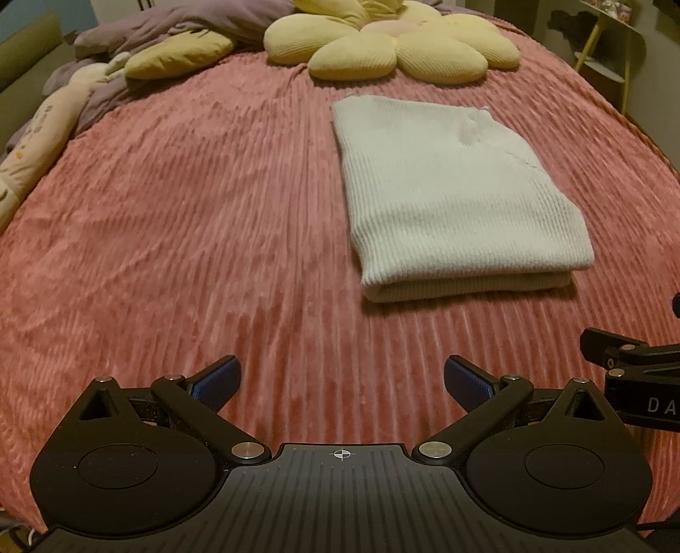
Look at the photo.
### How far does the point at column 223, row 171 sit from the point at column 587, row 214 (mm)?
around 442 mm

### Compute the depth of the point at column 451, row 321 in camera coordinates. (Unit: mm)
around 228 mm

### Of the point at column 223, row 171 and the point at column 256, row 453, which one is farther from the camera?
the point at column 223, row 171

